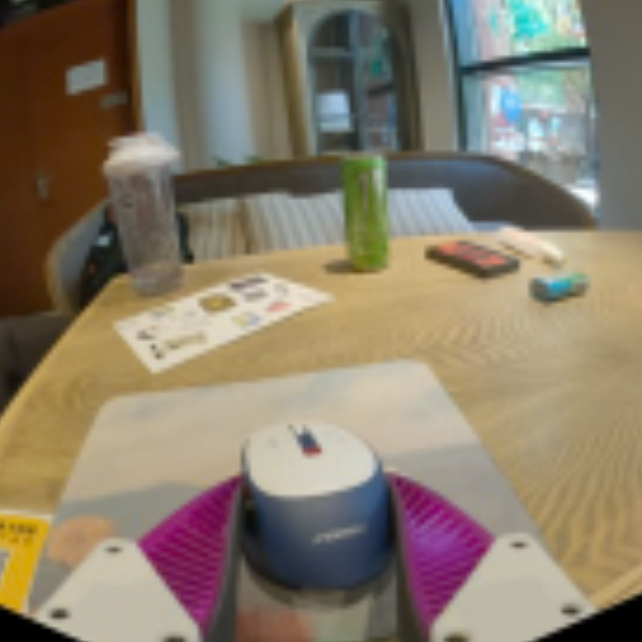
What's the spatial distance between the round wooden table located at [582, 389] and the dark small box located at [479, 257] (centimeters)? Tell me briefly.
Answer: I get 28.9 centimeters.
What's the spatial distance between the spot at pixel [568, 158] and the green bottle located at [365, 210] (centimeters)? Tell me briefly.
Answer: I get 172.5 centimeters.
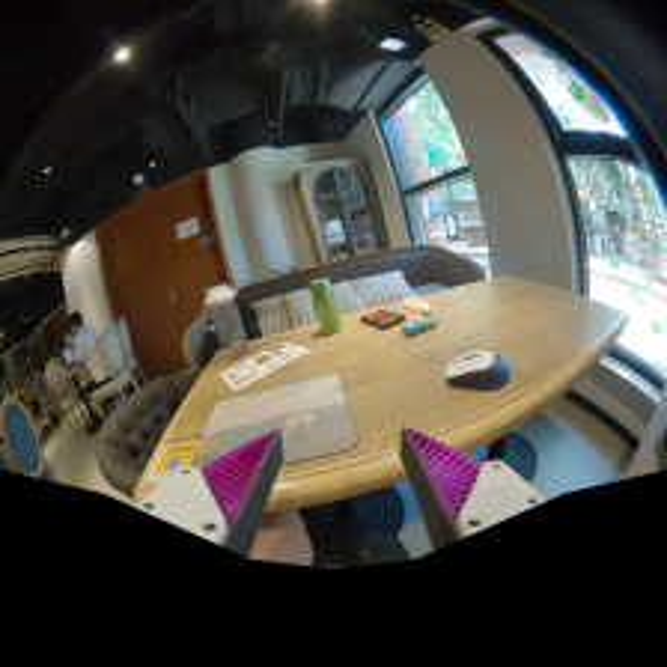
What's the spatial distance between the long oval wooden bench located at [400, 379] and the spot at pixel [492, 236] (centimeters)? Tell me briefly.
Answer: I get 147.2 centimeters.
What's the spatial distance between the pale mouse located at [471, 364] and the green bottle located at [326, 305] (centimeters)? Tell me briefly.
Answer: I get 43.5 centimeters.
